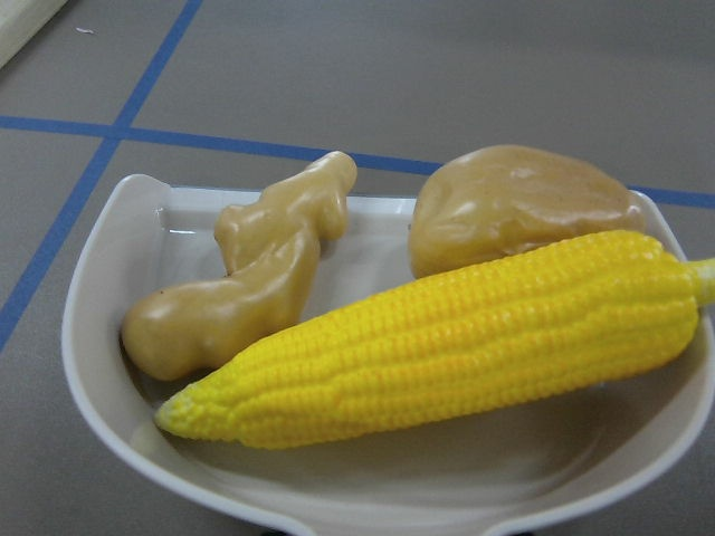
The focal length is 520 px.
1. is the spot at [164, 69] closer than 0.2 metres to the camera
no
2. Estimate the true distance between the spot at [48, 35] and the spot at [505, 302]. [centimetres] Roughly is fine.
That's roughly 35 centimetres.
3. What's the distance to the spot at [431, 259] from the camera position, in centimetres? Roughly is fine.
Its depth is about 19 centimetres.
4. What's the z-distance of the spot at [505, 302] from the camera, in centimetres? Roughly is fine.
Somewhere near 15 centimetres.
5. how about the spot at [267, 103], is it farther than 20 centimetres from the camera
yes
